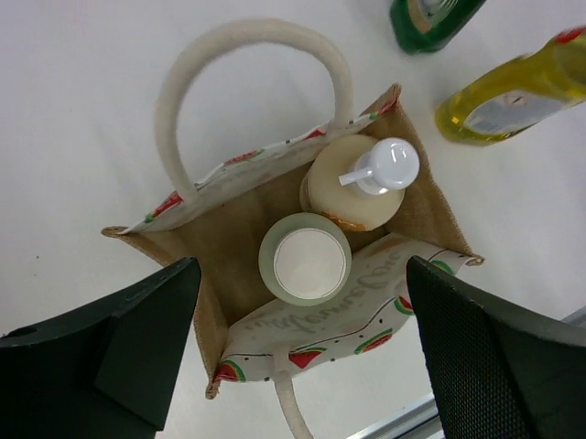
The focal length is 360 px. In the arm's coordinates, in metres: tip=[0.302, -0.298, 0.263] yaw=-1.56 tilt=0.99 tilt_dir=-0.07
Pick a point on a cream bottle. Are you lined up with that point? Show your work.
Cream bottle: pixel (369, 168)
Spot straight below the gripper: (286, 264)
Gap right in the image: about 0.046 m
Gap up in the image: about 0.055 m
Image right, in the arm's axes = (cos(yaw), sin(yaw)) = (cos(-1.56), sin(-1.56)) = (0.011, -1.000)
Image up, in the arm's axes = (-sin(yaw), cos(yaw)) = (1.000, 0.011)
Move = gap right * image right + gap up * image up = 0.046 * (0.011, -1.000) + 0.055 * (1.000, 0.011) = (0.056, -0.045) m
Target = tip + move = (0.302, -0.298) + (0.056, -0.045) = (0.358, -0.343) m
Length of the move = sqrt(0.056^2 + (-0.045)^2) = 0.072 m
Lined up (within 0.02 m)? 0.072 >= 0.02, so no
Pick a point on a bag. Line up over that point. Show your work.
Bag: pixel (229, 294)
Spot straight below the gripper: (286, 264)
Gap right in the image: about -0.049 m
Gap up in the image: about -0.034 m
Image right, in the arm's axes = (cos(yaw), sin(yaw)) = (cos(-1.56), sin(-1.56)) = (0.011, -1.000)
Image up, in the arm's axes = (-sin(yaw), cos(yaw)) = (1.000, 0.011)
Move = gap right * image right + gap up * image up = -0.049 * (0.011, -1.000) + (-0.034) * (1.000, 0.011) = (-0.035, 0.049) m
Target = tip + move = (0.302, -0.298) + (-0.035, 0.049) = (0.267, -0.249) m
Length of the move = sqrt((-0.035)^2 + 0.049^2) = 0.060 m
Lined up before moving (within 0.02 m)? 0.060 >= 0.02, so no
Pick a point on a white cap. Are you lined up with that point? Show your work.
White cap: pixel (389, 168)
Spot straight below the gripper: (286, 264)
Gap right in the image: about 0.057 m
Gap up in the image: about 0.054 m
Image right, in the arm's axes = (cos(yaw), sin(yaw)) = (cos(-1.56), sin(-1.56)) = (0.011, -1.000)
Image up, in the arm's axes = (-sin(yaw), cos(yaw)) = (1.000, 0.011)
Move = gap right * image right + gap up * image up = 0.057 * (0.011, -1.000) + 0.054 * (1.000, 0.011) = (0.055, -0.056) m
Target = tip + move = (0.302, -0.298) + (0.055, -0.056) = (0.357, -0.354) m
Length of the move = sqrt(0.055^2 + (-0.056)^2) = 0.078 m
Lined up (within 0.02 m)? 0.078 >= 0.02, so no
